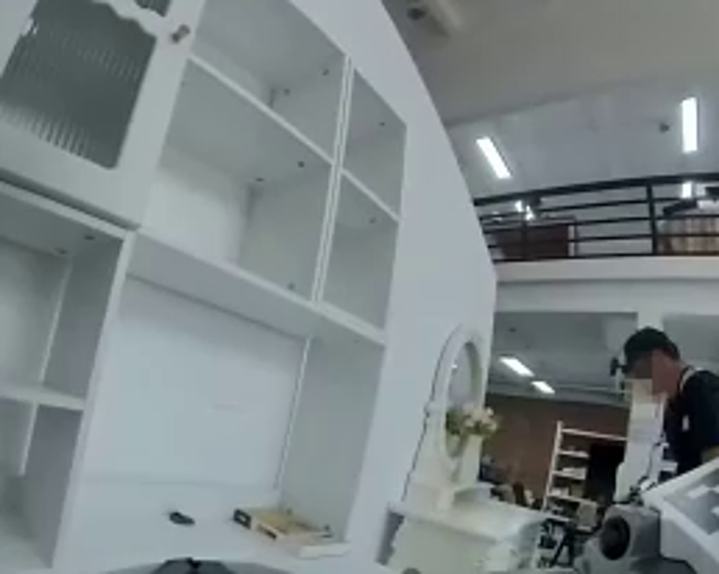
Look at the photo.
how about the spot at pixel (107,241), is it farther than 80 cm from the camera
no
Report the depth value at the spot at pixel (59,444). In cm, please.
Close to 44.2 cm.
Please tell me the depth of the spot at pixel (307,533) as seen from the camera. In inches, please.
That's 33.9 in.
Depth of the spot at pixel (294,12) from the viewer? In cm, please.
Approximately 87.8 cm.
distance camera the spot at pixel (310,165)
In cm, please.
It's roughly 91.5 cm from the lens.
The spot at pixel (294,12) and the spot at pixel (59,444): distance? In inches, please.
About 38.3 in.
